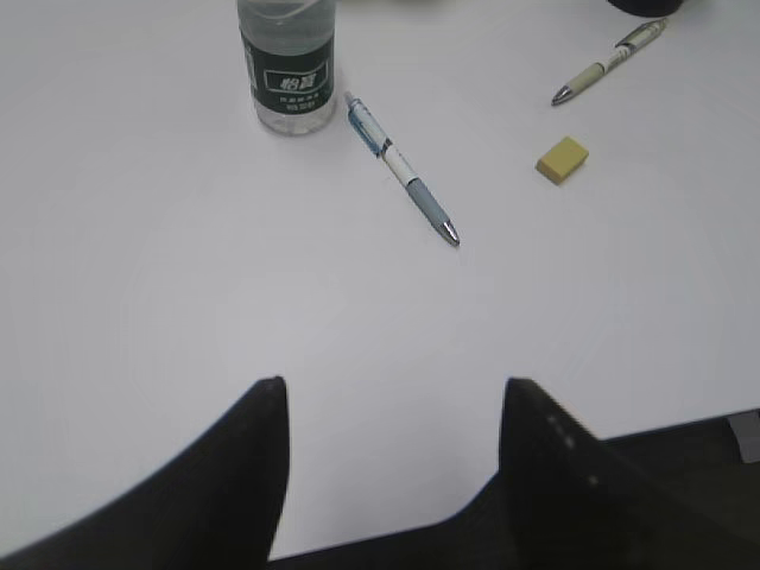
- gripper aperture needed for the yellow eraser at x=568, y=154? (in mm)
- 23 mm
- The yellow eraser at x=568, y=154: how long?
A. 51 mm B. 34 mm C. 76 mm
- B.
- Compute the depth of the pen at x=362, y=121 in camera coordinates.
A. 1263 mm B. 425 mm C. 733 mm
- B.
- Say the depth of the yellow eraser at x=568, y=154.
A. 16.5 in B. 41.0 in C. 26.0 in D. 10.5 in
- A.
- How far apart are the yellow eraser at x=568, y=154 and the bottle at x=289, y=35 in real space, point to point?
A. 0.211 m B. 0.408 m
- A.
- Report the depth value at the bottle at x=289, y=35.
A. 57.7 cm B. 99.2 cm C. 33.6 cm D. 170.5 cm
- C.
